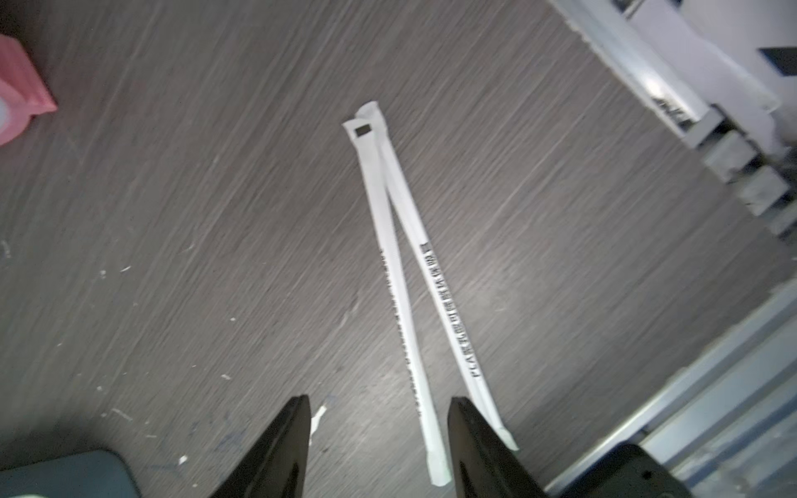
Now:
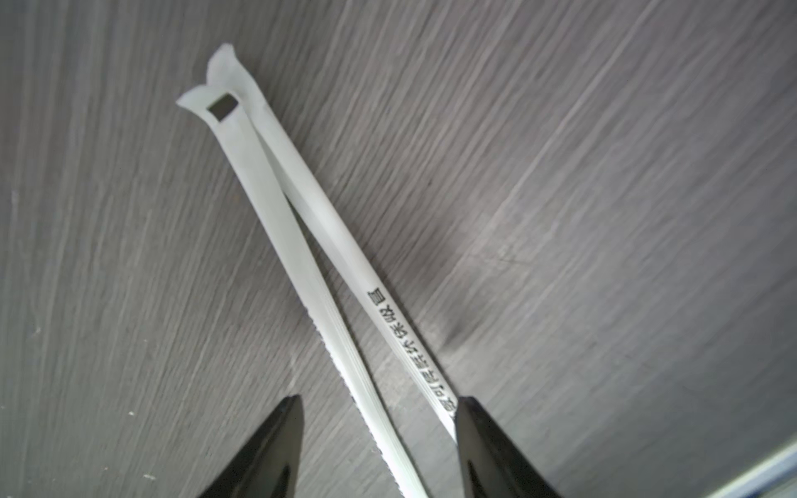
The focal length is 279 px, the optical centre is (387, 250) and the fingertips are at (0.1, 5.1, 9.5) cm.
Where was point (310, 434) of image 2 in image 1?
[358, 350]
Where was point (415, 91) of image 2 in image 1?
[463, 139]
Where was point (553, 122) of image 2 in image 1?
[531, 165]
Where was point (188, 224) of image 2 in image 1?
[319, 191]
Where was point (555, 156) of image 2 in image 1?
[531, 183]
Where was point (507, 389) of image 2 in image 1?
[495, 325]
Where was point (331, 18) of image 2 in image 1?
[426, 98]
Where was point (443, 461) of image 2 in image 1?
[448, 380]
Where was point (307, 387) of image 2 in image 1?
[365, 311]
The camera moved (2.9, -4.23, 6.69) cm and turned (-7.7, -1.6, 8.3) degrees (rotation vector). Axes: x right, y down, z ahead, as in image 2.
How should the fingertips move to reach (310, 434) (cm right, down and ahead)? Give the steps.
Same point in image 1: (358, 350)
Lens distortion: small
With the camera's turn undone = (358, 350) rotated by (7.7, 1.6, -8.3) degrees = (378, 312)
Parallax in y = 312 - 434 = -122 px
Pixels from centre = 312 - 250 = 62 px
Depth = (focal length * move down - pixels from centre * move ahead) / parallax = (279 * (-4.23) - 62 * 6.69) / (-122) = (-1180.17 - 414.78) / (-122) = -1594.95 / (-122) = 13.1 cm
Right of the camera ≈ -3.6 cm
Down from the camera ≈ 8.1 cm
From the fingertips = (right, down, depth) - fingertips = (-3.6, 8.1, 13.1) - (0.1, 5.1, 9.5) = (-3.7, 3.0, 3.6) cm
Between the fingers? no
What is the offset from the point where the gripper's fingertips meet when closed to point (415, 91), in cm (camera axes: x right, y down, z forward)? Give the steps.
Same point in image 1: (463, 139)
Lens distortion: small
With the camera's turn undone = (463, 139) rotated by (7.7, 1.6, -8.3) degrees = (456, 80)
Parallax in x = 456 - 415 = 41 px
Pixels from centre = 456 - 387 = 69 px
Depth = (focal length * move right - pixels from centre * move ahead) / parallax = (279 * 2.9 - 69 * 6.69) / 41 = (809.1 - 461.61) / 41 = 347.49 / 41 = 8.5 cm
Right of the camera ≈ 0.9 cm
Down from the camera ≈ -4.5 cm
From the fingertips = (right, down, depth) - fingertips = (0.9, -4.5, 8.5) - (0.1, 5.1, 9.5) = (0.8, -9.6, -1.0) cm
Between the fingers? no
